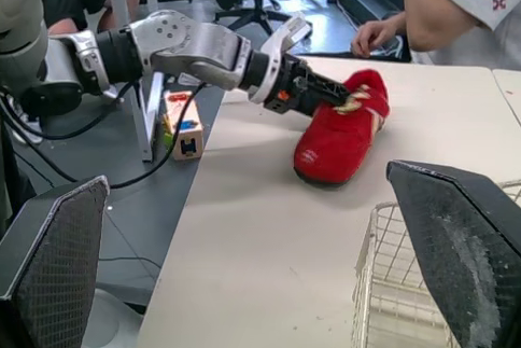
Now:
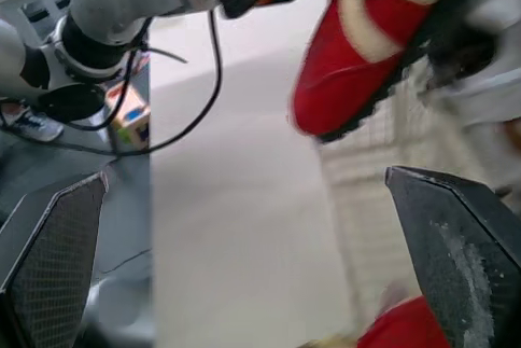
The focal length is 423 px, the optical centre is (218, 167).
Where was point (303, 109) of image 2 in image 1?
moved
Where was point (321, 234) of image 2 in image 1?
out of view
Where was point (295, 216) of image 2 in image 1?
[314, 321]
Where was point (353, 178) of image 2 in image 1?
[389, 307]
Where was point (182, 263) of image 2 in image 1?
[181, 320]
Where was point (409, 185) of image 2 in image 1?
on the gripper
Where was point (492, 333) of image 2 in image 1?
on the gripper
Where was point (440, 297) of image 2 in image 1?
on the gripper
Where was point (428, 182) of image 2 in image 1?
on the gripper
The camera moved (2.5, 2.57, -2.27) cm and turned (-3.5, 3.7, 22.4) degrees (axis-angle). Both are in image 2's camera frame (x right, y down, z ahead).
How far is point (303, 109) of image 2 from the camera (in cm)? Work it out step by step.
Same point in image 1: it moved, so can't triangulate
Depth by eye: about 21.4 cm
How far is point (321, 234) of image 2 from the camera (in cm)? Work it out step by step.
Same point in image 1: out of view, so can't triangulate
Depth by eye: about 34.8 cm
